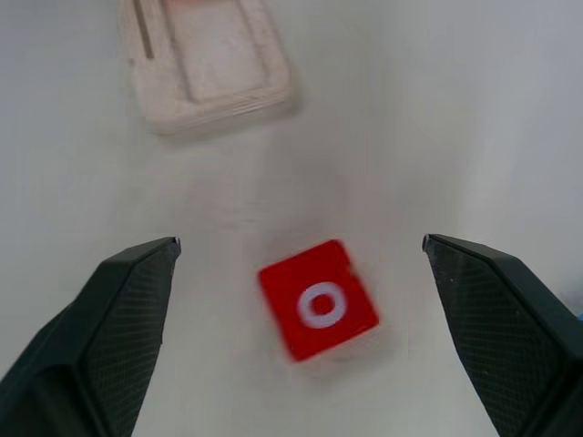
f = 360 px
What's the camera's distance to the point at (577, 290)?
5.6 in

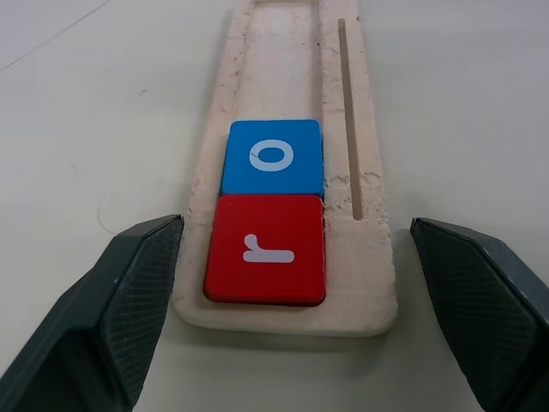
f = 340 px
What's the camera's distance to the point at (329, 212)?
4.0 in

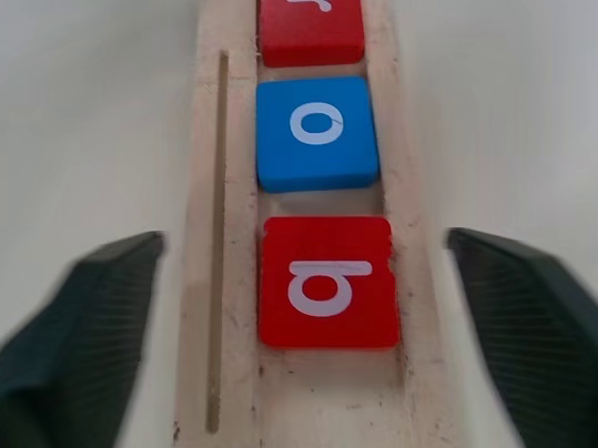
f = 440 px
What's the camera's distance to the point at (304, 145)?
4.5 in

